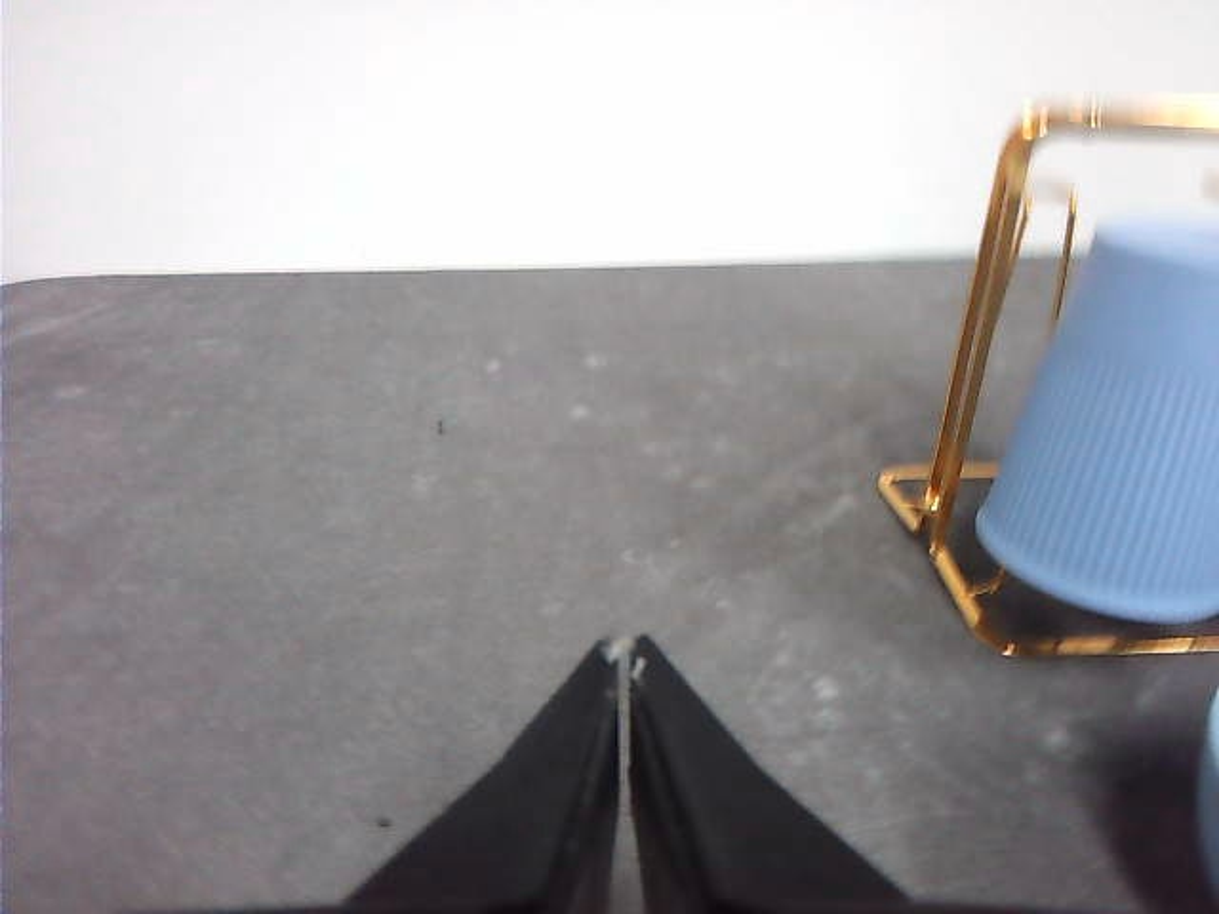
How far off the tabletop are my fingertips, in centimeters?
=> approx. 13.4 cm
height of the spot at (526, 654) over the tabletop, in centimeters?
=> approx. 0.0 cm
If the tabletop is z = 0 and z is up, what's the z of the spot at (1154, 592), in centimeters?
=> approx. 5.4 cm
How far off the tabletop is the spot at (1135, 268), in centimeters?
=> approx. 14.7 cm
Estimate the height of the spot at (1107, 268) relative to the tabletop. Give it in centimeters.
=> approx. 14.4 cm
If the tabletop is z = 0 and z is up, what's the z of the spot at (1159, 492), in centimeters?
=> approx. 8.6 cm
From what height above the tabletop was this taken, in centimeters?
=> approx. 22.0 cm
